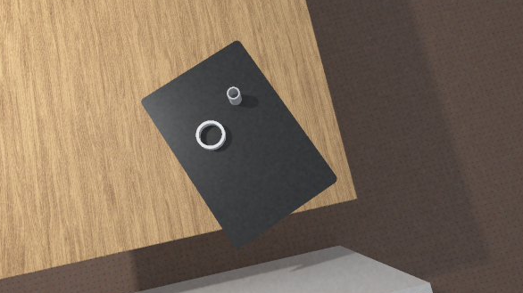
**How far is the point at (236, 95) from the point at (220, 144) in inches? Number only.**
7.0

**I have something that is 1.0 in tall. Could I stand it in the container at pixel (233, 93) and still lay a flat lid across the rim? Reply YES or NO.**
YES

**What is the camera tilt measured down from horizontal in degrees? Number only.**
78

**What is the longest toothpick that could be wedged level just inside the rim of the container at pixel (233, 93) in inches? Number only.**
1.3

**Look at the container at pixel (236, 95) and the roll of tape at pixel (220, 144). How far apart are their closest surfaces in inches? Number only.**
3.2

